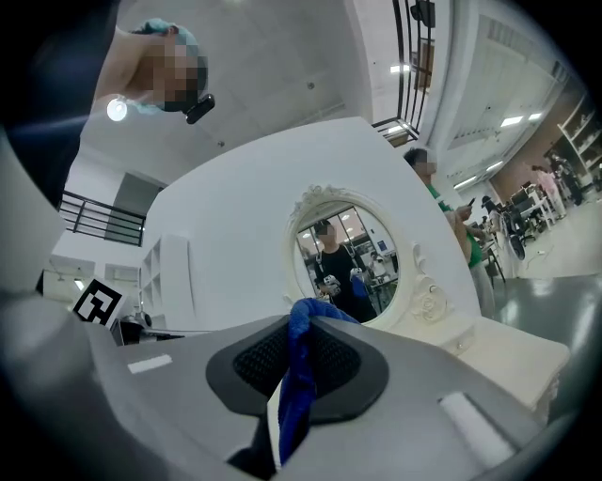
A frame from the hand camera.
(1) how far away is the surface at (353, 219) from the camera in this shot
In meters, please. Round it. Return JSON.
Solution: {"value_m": 0.55}
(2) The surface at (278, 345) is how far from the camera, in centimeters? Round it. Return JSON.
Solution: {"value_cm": 8}
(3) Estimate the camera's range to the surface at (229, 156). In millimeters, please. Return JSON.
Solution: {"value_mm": 979}
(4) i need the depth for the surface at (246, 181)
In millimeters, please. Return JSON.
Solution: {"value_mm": 816}
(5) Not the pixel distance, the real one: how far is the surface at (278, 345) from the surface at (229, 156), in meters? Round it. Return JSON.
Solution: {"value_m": 1.33}
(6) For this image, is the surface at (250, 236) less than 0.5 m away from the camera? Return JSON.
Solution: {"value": false}
